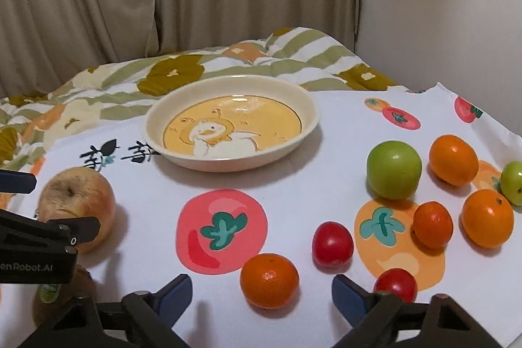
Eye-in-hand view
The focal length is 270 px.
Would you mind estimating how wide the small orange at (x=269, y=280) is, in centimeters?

roughly 3.6 centimeters

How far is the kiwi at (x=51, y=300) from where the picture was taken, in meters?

roughly 0.133 meters

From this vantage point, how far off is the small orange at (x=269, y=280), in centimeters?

roughly 15.4 centimeters

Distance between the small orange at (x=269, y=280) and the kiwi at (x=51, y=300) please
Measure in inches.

roughly 5.8 inches

